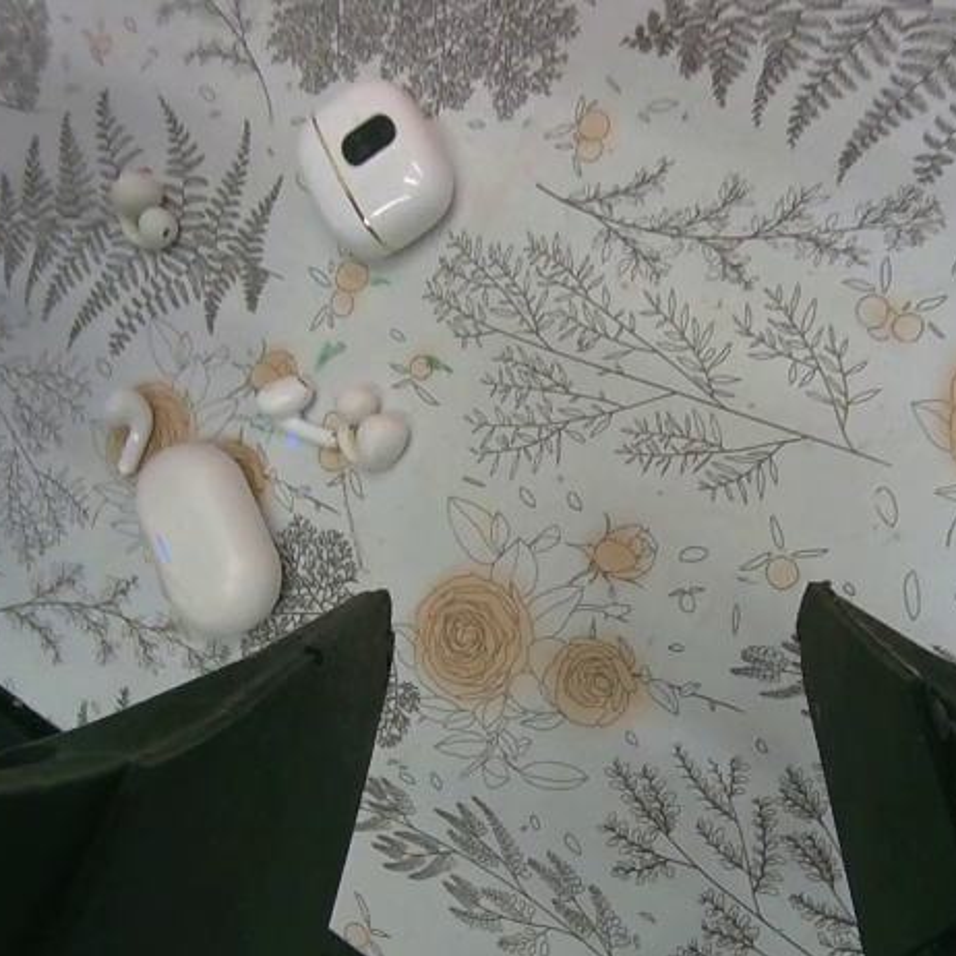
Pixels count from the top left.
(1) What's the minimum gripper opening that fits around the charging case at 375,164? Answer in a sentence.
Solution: It's about 4.4 cm across.
